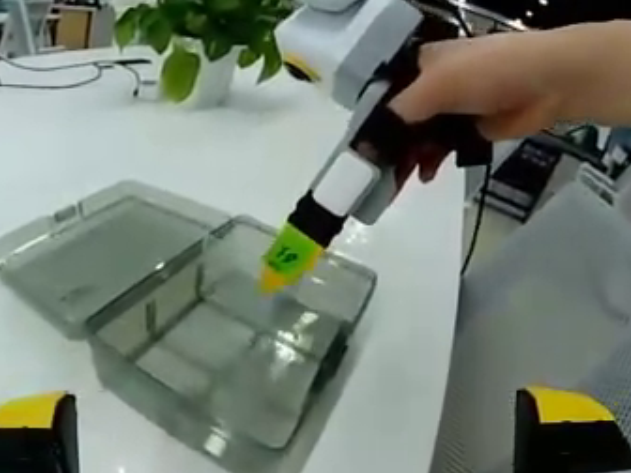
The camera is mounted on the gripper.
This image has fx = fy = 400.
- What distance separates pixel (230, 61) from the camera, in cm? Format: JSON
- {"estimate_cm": 67.7}
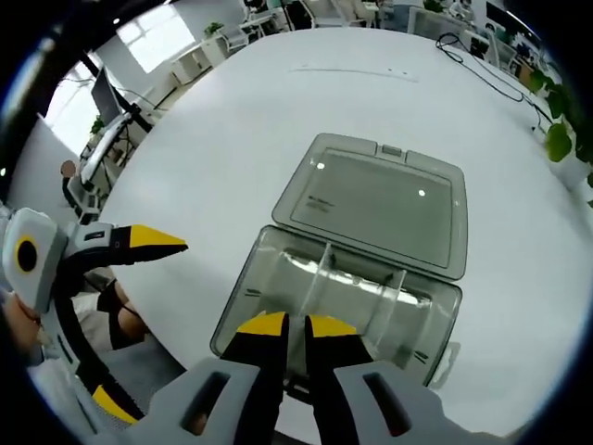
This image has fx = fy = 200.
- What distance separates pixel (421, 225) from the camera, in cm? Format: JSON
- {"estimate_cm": 14.3}
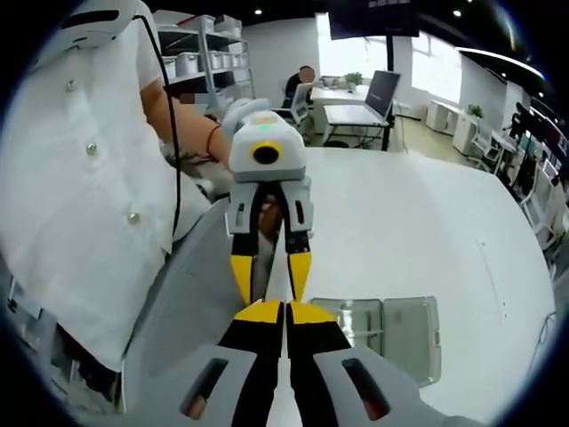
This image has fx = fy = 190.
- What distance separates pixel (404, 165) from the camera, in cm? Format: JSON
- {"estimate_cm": 60.4}
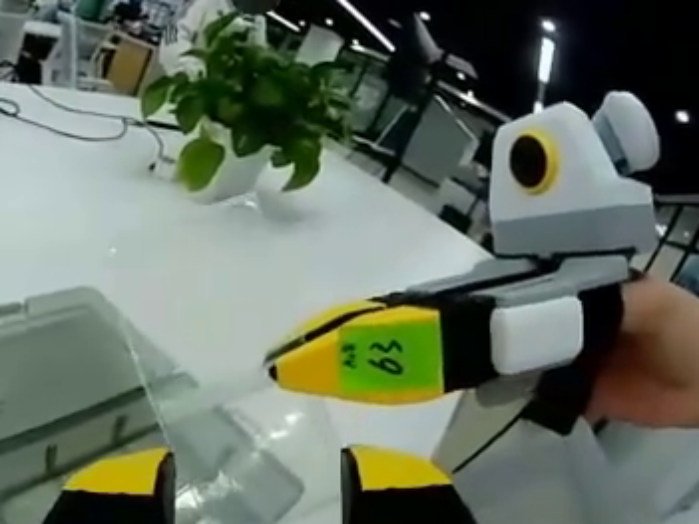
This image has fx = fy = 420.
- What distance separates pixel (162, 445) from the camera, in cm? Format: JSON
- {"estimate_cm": 24.7}
